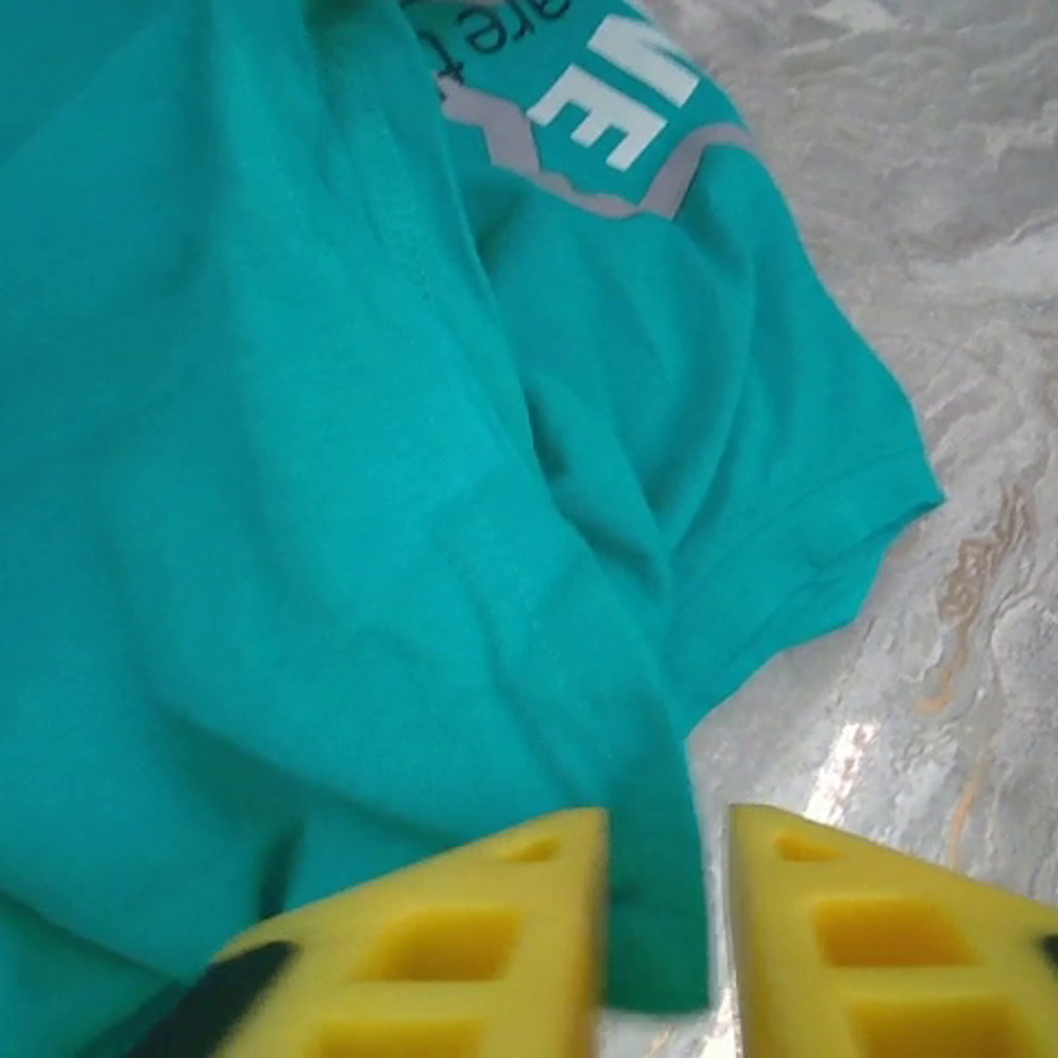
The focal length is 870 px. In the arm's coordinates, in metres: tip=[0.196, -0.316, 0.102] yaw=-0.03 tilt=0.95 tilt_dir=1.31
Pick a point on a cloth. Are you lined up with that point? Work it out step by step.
Cloth: at (338, 578)
Going straight down, the gripper lands at: (532, 901)
Error right in the image ~ -0.039 m
Error up in the image ~ 0.038 m
Image right, in the arm's axes = (cos(yaw), sin(yaw)) = (cos(-0.03), sin(-0.03)) = (1.000, -0.030)
Image up, in the arm's axes = (-sin(yaw), cos(yaw)) = (0.030, 1.000)
Move = error right * image right + error up * image up = -0.039 * (1.000, -0.030) + 0.038 * (0.030, 1.000) = (-0.038, 0.039) m
Goal = tip + move = (0.196, -0.316) + (-0.038, 0.039) = (0.158, -0.277) m
Length of the move = sqrt((-0.038)**2 + 0.039**2) = 0.054 m
Lined up (within 0.02 m)? 0.054 >= 0.02, so no
